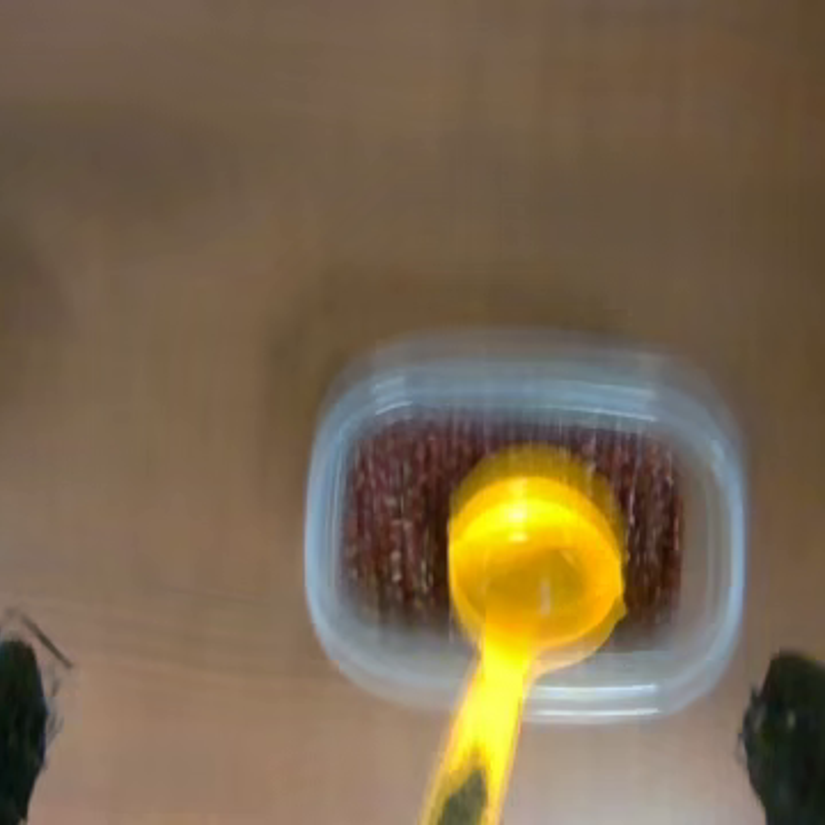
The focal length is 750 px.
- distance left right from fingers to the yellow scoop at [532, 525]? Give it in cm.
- 4.6 cm to the right
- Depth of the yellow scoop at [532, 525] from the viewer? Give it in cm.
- about 28.0 cm
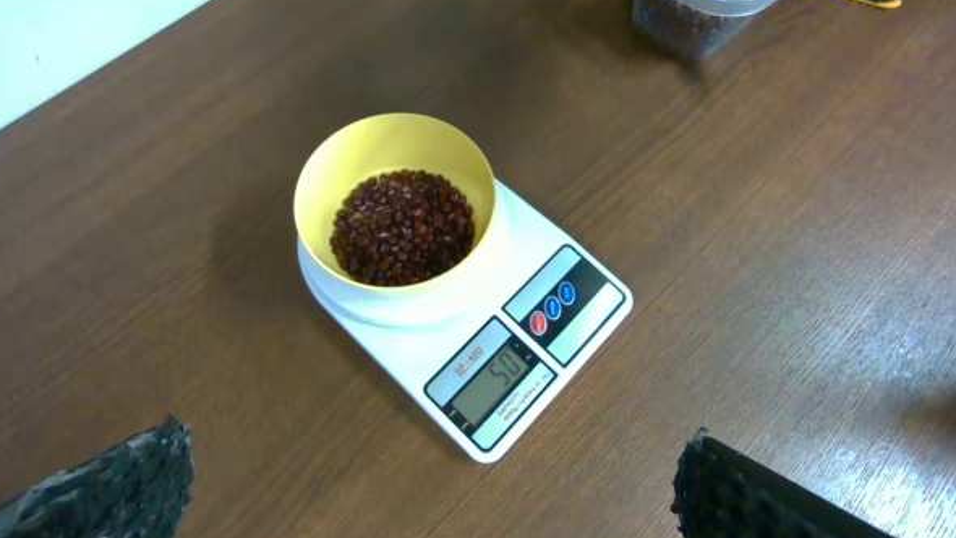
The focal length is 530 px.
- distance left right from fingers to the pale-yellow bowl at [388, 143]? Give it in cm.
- 3.5 cm to the left
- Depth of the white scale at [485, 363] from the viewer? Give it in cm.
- about 33.3 cm
